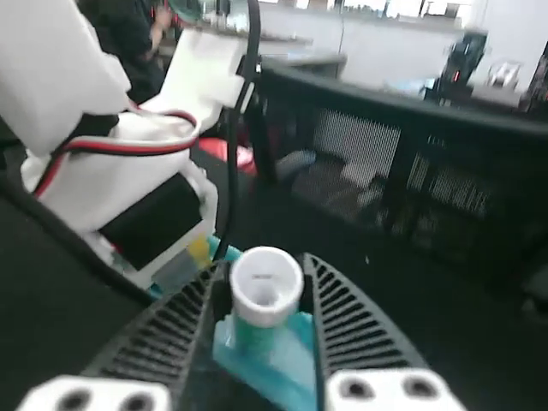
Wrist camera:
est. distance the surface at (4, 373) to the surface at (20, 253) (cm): 16.3
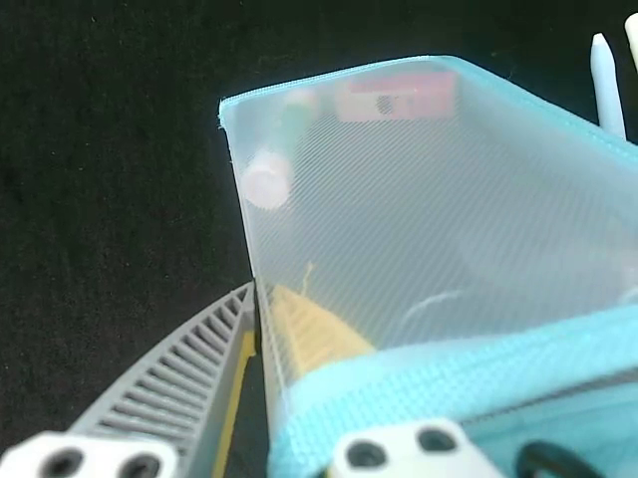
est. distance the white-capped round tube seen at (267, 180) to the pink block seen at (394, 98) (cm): 7.5
